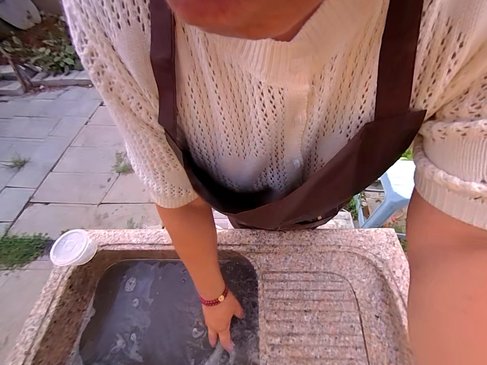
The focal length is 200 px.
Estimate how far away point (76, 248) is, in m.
0.441
